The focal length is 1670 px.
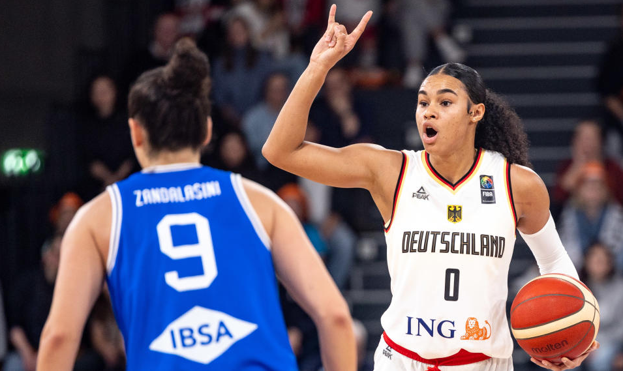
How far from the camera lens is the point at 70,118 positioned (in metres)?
17.3

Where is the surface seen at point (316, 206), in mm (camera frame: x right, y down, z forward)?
(48, 217, 17438)

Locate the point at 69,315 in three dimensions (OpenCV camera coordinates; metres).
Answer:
(-0.76, 0.41, 5.24)

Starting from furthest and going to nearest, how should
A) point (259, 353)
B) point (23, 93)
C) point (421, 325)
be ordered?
1. point (23, 93)
2. point (421, 325)
3. point (259, 353)

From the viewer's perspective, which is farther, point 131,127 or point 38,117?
point 38,117

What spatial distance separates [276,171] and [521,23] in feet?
22.4

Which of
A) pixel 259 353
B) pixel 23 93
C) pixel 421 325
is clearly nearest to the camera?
pixel 259 353

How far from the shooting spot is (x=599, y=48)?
22046 mm

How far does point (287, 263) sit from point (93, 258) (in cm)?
67

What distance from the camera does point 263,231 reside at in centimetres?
560

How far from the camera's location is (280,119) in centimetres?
716

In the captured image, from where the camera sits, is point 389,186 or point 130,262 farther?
point 389,186

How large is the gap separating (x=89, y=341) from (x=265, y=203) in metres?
9.42

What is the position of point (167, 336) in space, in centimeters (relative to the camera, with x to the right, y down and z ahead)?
(-46, 48, 536)

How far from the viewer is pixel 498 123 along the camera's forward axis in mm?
7758

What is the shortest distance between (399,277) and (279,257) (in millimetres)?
1625

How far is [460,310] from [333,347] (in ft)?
4.76

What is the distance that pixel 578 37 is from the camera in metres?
22.3

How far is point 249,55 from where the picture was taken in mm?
18687

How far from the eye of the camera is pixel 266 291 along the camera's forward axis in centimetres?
552

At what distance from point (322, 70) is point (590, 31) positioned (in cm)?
1587

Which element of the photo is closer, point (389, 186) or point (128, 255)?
point (128, 255)

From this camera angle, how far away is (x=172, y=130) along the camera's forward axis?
231 inches
